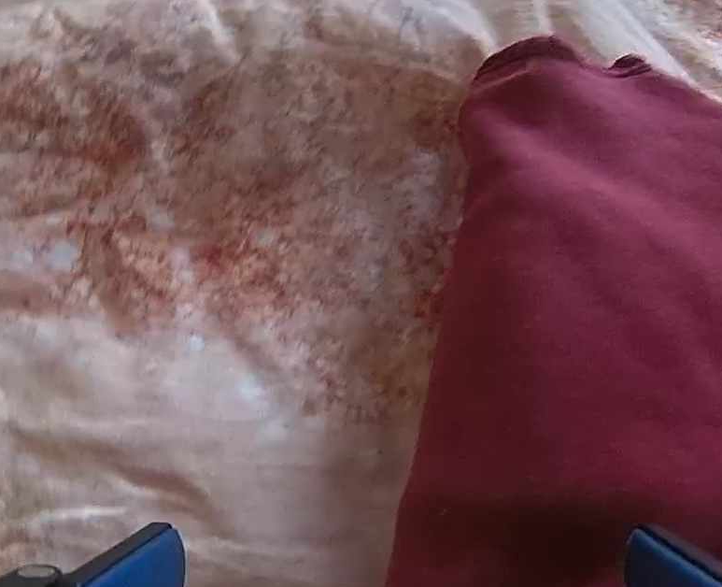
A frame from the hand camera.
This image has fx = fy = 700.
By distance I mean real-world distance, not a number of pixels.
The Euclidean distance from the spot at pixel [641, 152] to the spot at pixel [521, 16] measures 10.7 cm.
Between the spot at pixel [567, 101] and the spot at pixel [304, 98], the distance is 10.2 cm.
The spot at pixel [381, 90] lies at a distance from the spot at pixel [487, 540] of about 18.3 cm.
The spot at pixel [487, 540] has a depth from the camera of 17.1 cm.
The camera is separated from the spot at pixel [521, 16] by 30.6 cm.
